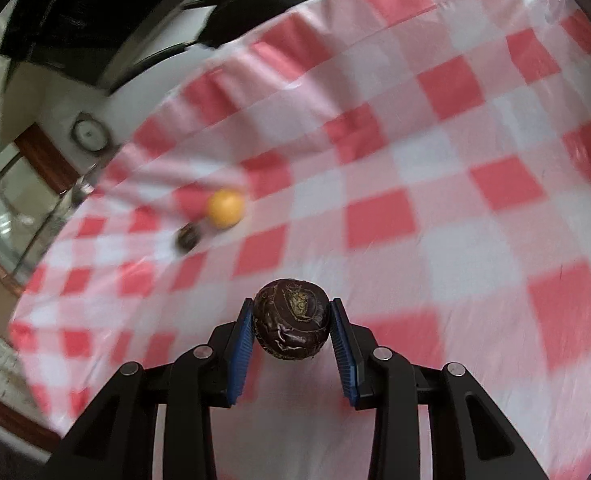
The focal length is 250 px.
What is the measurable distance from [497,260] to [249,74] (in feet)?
0.785

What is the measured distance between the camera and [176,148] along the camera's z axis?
0.871 feet

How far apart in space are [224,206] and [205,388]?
0.754 ft

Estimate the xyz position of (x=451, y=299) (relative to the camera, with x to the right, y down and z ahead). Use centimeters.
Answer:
(8.6, 3.2, 11.5)

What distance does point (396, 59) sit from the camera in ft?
0.533

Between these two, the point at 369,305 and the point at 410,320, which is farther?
the point at 369,305

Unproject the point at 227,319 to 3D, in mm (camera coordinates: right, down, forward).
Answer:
(-57, 67, 194)

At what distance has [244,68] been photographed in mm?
182

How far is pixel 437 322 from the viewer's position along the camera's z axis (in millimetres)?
112

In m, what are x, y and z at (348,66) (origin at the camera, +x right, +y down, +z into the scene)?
(0.047, -0.155, 0.178)

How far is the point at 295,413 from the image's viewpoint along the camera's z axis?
116 millimetres

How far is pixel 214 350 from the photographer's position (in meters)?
0.075

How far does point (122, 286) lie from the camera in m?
0.293

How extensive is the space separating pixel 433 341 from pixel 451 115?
195 millimetres

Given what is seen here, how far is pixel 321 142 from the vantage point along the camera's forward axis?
0.246 m

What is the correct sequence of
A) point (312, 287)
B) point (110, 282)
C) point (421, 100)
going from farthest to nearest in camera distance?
point (110, 282) → point (421, 100) → point (312, 287)

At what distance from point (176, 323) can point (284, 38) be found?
0.294 m

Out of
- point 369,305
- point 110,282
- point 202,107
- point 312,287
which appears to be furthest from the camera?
point 110,282

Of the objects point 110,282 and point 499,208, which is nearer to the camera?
point 499,208

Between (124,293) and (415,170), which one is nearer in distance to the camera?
(415,170)

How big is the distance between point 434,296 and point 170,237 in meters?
0.346

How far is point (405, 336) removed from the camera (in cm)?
11.7

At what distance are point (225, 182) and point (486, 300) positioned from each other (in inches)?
11.34
